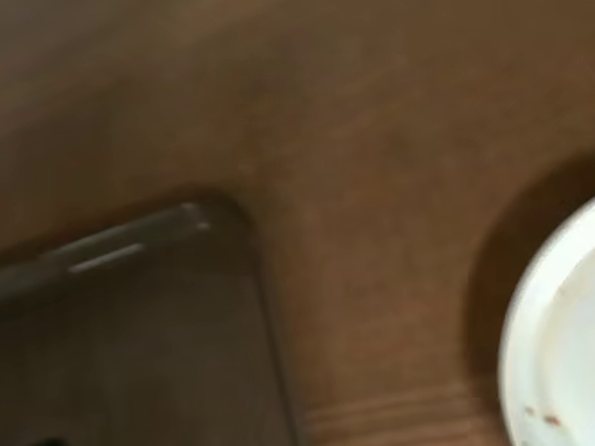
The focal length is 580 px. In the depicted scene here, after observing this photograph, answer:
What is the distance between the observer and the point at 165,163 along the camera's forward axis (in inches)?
14.63

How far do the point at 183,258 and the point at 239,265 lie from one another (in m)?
0.038

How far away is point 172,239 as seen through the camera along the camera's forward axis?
361 millimetres

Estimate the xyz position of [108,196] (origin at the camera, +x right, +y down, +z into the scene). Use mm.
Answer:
(-119, -17, 385)

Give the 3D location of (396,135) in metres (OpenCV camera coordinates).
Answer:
(0.055, -0.048, 0.317)

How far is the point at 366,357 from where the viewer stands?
304 millimetres

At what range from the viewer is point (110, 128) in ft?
1.288

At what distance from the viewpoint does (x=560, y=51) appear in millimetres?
291

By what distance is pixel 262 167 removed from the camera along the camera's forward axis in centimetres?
34.5

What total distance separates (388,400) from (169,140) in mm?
206

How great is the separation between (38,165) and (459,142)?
0.922 feet

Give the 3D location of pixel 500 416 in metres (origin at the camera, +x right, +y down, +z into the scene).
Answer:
(0.100, 0.095, 0.273)

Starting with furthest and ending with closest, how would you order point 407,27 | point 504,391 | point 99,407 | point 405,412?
point 99,407, point 407,27, point 405,412, point 504,391

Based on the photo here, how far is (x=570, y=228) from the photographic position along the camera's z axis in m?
0.245

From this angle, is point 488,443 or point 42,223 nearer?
point 488,443

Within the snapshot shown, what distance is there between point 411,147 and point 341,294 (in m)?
0.088

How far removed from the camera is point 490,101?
300 mm

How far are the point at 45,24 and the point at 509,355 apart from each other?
378 mm

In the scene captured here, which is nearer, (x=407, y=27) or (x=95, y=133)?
(x=407, y=27)

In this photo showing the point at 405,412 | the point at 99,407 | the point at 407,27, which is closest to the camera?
the point at 405,412

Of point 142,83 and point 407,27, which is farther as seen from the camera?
point 142,83

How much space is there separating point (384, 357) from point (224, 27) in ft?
0.729

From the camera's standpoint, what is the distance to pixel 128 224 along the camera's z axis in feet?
1.230
